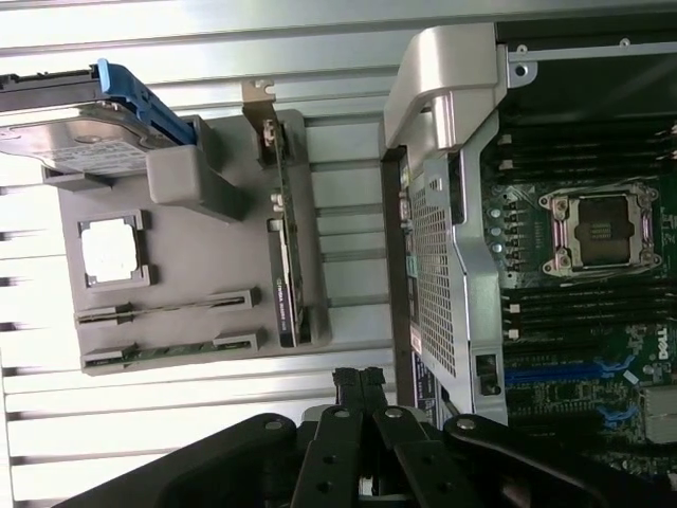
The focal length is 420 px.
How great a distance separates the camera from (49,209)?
362 millimetres

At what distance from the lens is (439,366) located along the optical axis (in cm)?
26.0

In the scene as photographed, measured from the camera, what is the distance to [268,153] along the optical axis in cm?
33.1

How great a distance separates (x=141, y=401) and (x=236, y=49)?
0.322m

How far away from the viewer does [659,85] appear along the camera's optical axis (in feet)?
0.881

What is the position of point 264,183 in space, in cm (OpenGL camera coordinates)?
(-6.2, 6.4, -35.6)

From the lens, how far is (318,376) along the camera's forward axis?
0.365 metres

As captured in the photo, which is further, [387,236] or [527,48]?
[387,236]

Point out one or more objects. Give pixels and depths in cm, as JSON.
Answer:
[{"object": "outer ram stick", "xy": [169, 347], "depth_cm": 35.3}, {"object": "slatted metal table", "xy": [159, 422], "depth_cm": 36.6}, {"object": "square silver processor", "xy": [115, 250], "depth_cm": 34.2}, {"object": "grey holder tray", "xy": [206, 259], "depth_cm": 35.5}, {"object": "motherboard", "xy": [591, 359], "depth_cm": 34.9}, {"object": "expansion card", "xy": [282, 275], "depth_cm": 28.5}]

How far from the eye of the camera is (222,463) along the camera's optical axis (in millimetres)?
86

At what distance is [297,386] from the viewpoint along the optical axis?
0.366 metres

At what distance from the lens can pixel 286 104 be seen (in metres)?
0.363

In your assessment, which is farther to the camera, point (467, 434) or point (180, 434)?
point (180, 434)

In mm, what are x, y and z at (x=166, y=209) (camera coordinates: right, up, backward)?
(-146, 43, -354)

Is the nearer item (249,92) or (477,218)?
(477,218)

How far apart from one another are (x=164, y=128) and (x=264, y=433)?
0.761ft

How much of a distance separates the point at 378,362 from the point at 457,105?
0.769 ft

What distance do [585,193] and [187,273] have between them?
1.121 feet
